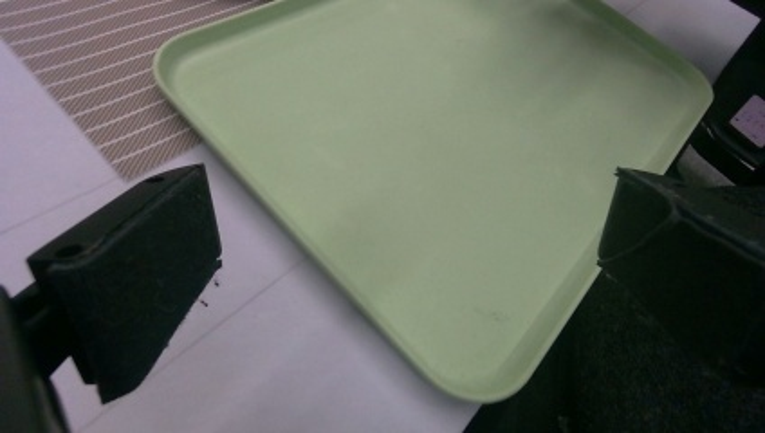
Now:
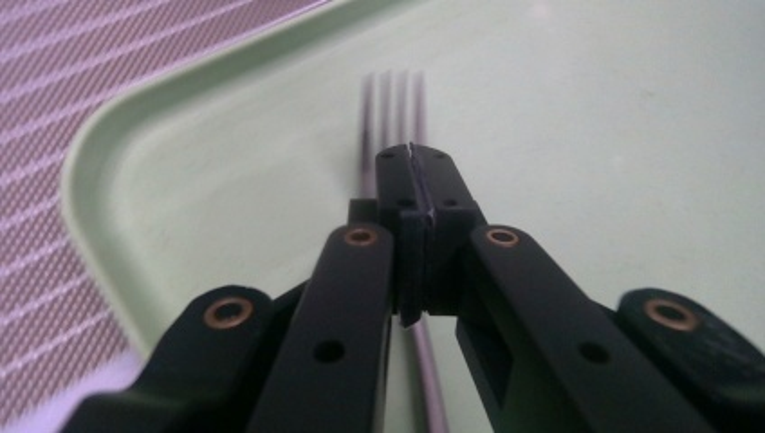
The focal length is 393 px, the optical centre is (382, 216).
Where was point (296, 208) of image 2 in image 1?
[272, 89]
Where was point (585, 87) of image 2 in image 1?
[424, 40]
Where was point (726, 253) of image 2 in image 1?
[517, 109]
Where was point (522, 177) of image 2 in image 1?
[394, 77]
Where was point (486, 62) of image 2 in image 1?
[367, 30]
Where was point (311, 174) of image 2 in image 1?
[278, 75]
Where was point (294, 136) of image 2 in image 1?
[267, 60]
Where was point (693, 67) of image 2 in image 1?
[485, 31]
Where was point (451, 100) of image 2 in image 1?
[350, 45]
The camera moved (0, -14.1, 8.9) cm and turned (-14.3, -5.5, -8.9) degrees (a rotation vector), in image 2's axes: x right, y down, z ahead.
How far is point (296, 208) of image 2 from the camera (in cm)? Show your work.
In image 1: (272, 89)
Lens distortion: small
Without the rotation = (272, 89) rotated by (14.3, 5.5, 8.9) degrees = (332, -42)
Disparity in y = -42 - 208 = -250 px
Pixels from centre = -42 - 216 = -258 px
Depth = (focal length · move down - pixels from centre · move ahead) / disparity = (393 · (-14.1) - (-258) · 8.9) / (-250) = (-5541.3 - (-2296.2)) / (-250) = -3245.1 / (-250) = 13.0 cm
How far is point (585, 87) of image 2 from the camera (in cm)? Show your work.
In image 1: (424, 40)
Lens distortion: small
Without the rotation = (424, 40) rotated by (14.3, 5.5, 8.9) degrees = (513, -87)
Disparity in y = -87 - 87 = -174 px
Pixels from centre = -87 - 216 = -303 px
Depth = (focal length · move down - pixels from centre · move ahead) / disparity = (393 · (-14.1) - (-303) · 8.9) / (-174) = (-5541.3 - (-2696.7)) / (-174) = -2844.6 / (-174) = 16.3 cm
